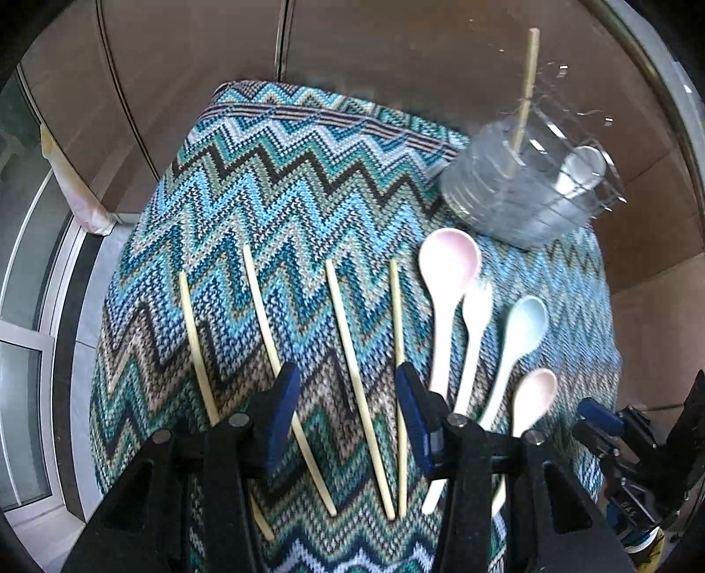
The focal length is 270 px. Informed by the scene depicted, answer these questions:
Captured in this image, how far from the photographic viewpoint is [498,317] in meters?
0.213

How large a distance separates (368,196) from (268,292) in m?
0.113

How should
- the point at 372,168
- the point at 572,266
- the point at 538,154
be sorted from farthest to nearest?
1. the point at 572,266
2. the point at 372,168
3. the point at 538,154

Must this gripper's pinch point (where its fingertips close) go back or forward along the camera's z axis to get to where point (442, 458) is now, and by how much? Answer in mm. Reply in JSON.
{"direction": "back", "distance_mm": 64}

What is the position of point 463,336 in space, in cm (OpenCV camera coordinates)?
(9.1, 3.2, 20.1)

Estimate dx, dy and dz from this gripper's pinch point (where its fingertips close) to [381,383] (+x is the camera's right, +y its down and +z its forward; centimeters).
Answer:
(2.2, 2.3, 4.5)

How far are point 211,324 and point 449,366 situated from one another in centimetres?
17.1

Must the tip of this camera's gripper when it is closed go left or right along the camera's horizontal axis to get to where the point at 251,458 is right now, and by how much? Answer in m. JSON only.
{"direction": "left", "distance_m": 0.027}

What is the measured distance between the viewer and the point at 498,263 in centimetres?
22.9

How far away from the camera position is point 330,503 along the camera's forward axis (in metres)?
0.143

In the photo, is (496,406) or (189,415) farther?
(496,406)

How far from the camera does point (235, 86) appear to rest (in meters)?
0.223

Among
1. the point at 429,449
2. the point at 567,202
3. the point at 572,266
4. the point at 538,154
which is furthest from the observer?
the point at 572,266

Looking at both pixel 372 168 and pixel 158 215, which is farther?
pixel 372 168

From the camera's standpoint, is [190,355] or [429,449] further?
[190,355]

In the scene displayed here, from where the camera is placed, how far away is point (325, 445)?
0.511ft

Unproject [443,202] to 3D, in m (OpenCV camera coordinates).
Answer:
(0.089, -0.088, 0.232)

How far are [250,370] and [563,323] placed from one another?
1.036 feet

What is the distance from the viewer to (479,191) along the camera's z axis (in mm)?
189

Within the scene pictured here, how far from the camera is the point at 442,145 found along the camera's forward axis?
0.258 m

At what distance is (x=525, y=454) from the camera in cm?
5.7

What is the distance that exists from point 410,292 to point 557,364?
0.192 meters

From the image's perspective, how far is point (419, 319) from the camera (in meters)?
0.195

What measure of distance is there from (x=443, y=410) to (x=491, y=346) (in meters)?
0.150

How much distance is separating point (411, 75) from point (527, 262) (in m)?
0.246

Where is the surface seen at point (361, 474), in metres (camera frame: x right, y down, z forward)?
(0.009, 0.120, 0.155)

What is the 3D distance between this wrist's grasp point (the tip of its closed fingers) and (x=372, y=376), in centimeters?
5.1
